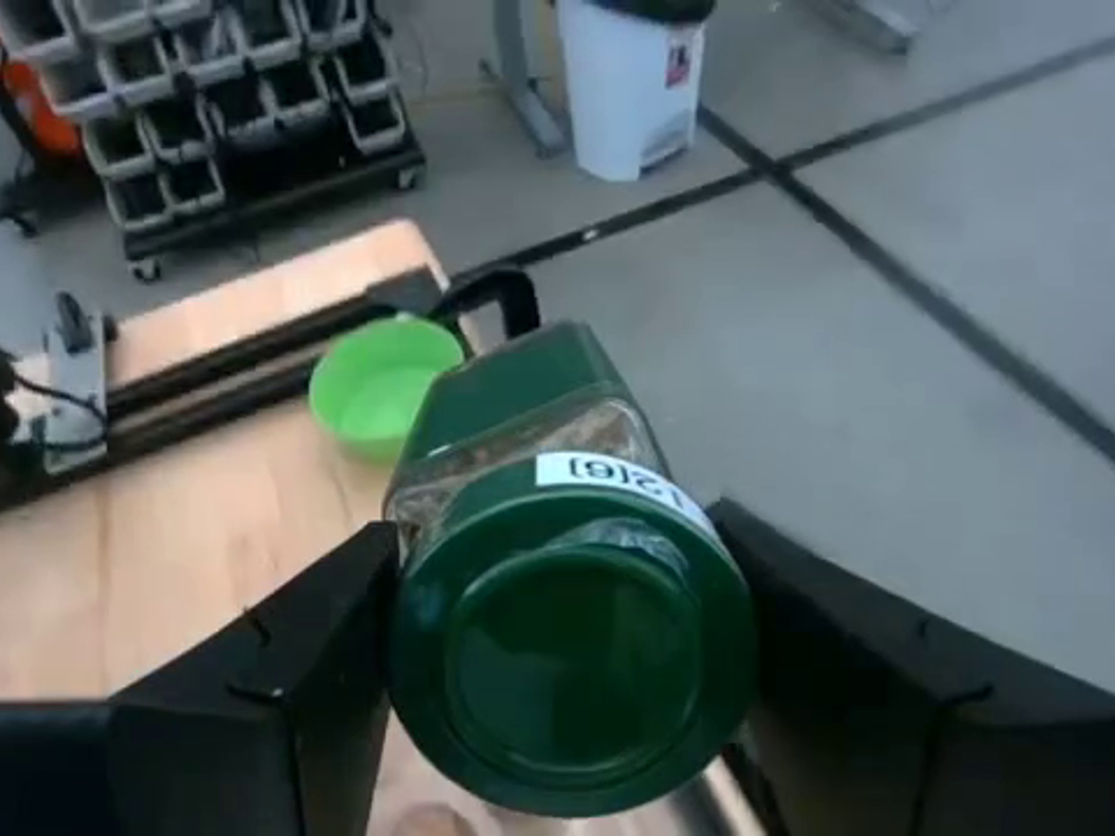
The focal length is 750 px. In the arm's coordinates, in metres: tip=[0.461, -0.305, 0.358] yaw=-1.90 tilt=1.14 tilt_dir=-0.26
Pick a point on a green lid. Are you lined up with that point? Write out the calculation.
Green lid: at (574, 660)
Spot straight below the gripper: (554, 549)
Offset right in the image ≈ 0.001 m
Offset up in the image ≈ -0.023 m
Image right, in the arm's axes = (cos(yaw), sin(yaw)) = (cos(-1.90), sin(-1.90)) = (-0.323, -0.946)
Image up, in the arm's axes = (-sin(yaw), cos(yaw)) = (0.946, -0.323)
Move = offset right × image right + offset up × image up = 0.001 × (-0.323, -0.946) + (-0.023) × (0.946, -0.323) = (-0.022, 0.006) m
Goal = tip + move = (0.461, -0.305) + (-0.022, 0.006) = (0.439, -0.299) m
Distance to move = √((-0.022)² + 0.006²) = 0.023 m
Lined up (within 0.02 m)? 0.023 ≥ 0.02, so no
